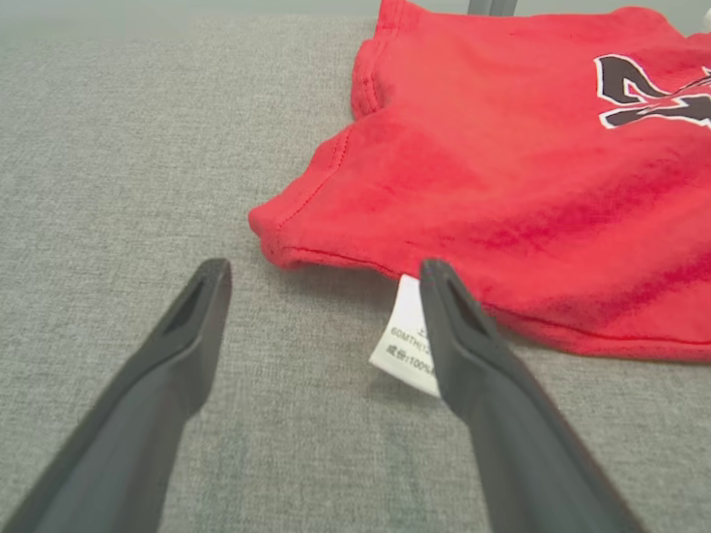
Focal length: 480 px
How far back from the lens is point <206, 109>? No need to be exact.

25 cm

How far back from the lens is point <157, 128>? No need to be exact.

24 cm

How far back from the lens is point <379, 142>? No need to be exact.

19 cm

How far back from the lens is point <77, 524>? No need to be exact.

6 cm

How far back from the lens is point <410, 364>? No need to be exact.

14 cm

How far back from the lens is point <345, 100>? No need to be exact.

26 cm

